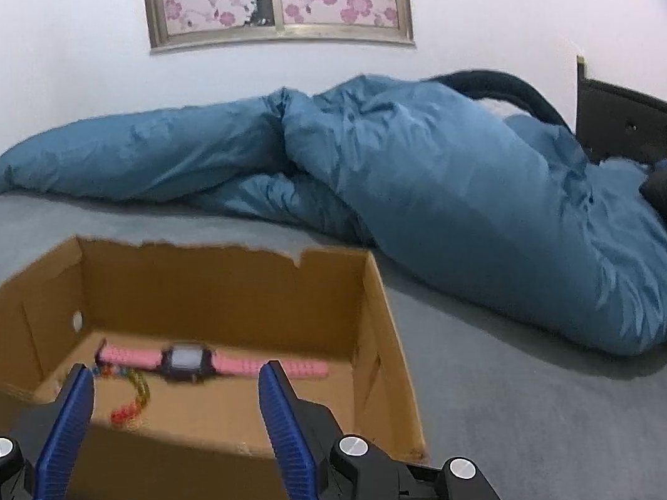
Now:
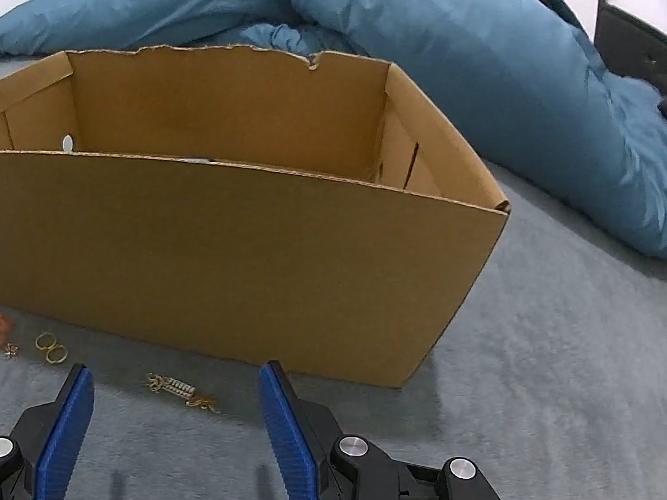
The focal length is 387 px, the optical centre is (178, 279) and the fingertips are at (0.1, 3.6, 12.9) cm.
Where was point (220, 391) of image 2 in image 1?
out of view
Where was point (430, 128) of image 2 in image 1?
[388, 348]
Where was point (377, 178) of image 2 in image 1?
[353, 362]
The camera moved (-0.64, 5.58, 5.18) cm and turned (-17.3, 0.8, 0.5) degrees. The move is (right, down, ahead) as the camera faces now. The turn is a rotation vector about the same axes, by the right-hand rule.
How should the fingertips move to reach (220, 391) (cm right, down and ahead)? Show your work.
In image 1: out of view, so can't triangulate
Depth: about 17.9 cm
Right of the camera: about 2.0 cm
Down from the camera: about 5.4 cm
From the fingertips = (right, down, depth) - fingertips = (2.0, 5.4, 17.9) - (0.1, 3.6, 12.9) = (1.9, 1.8, 5.0) cm
Between the fingers? no
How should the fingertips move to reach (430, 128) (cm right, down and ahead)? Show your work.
In image 1: (388, 348)
Lens distortion: too large to triangulate
Depth: about 16.0 cm
Right of the camera: about 13.3 cm
Down from the camera: about -7.9 cm
From the fingertips = (right, down, depth) - fingertips = (13.3, -7.9, 16.0) - (0.1, 3.6, 12.9) = (13.2, -11.5, 3.1) cm
Between the fingers? no
